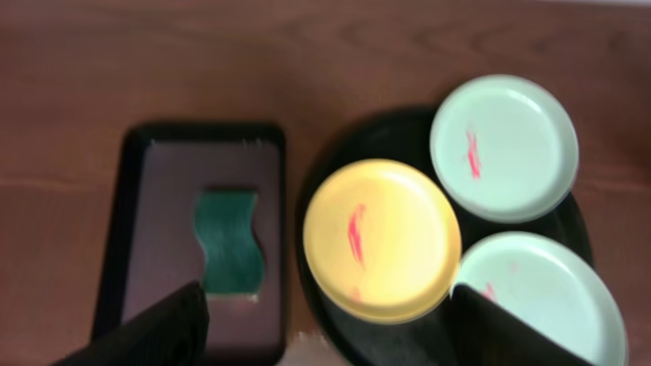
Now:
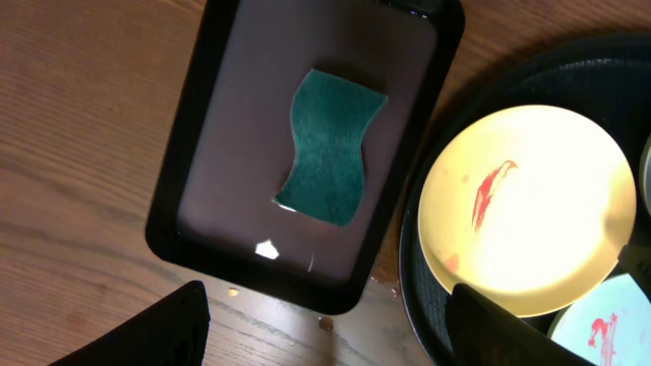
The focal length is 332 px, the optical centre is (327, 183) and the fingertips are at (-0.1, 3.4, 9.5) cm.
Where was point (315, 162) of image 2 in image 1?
[220, 253]
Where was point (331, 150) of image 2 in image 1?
[228, 241]
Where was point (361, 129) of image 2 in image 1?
[246, 220]
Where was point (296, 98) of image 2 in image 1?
[195, 216]
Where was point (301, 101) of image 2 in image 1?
[198, 216]
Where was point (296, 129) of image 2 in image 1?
[200, 236]
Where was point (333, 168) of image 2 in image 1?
[233, 253]
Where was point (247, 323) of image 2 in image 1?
out of view
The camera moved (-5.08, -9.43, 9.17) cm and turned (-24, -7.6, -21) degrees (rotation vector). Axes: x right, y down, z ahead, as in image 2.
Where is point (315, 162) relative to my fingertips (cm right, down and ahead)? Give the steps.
Same point in image 1: (220, 253)
Lens distortion: small
Without the rotation = (220, 253) rotated by (24, 7.6, 21) degrees = (273, 80)
Disparity in y = 80 - 162 = -82 px
Pixels from centre = 80 - 183 = -103 px
Depth = (focal length × move down - pixels from centre × move ahead) / disparity = (332 × (-9.43) - (-103) × 9.17) / (-82) = (-3130.76 - (-944.51)) / (-82) = -2186.25 / (-82) = 26.7 cm
Right of the camera = (x - centre x) × depth / focal length = (315 - 327) × 26.7 / 332 = -1.0 cm
Down from the camera = (y - centre y) × depth / focal length = (162 - 183) × 26.7 / 332 = -1.7 cm
Offset = (right, down, depth) - fingertips = (-1.0, -1.7, 26.7) - (-0.1, 3.4, 9.5) = (-0.9, -5.1, 17.2) cm
Between the fingers? no
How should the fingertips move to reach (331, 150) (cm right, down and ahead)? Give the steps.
Same point in image 1: (228, 241)
Lens distortion: small
Without the rotation = (228, 241) rotated by (24, 7.6, 21) degrees = (283, 71)
Disparity in y = 71 - 150 = -79 px
Pixels from centre = 71 - 183 = -112 px
Depth = (focal length × move down - pixels from centre × move ahead) / disparity = (332 × (-9.43) - (-112) × 9.17) / (-79) = (-3130.76 - (-1027.04)) / (-79) = -2103.72 / (-79) = 26.6 cm
Right of the camera = (x - centre x) × depth / focal length = (331 - 327) × 26.6 / 332 = 0.3 cm
Down from the camera = (y - centre y) × depth / focal length = (150 - 183) × 26.6 / 332 = -2.6 cm
Offset = (right, down, depth) - fingertips = (0.3, -2.6, 26.6) - (-0.1, 3.4, 9.5) = (0.4, -6.0, 17.1) cm
Between the fingers? no
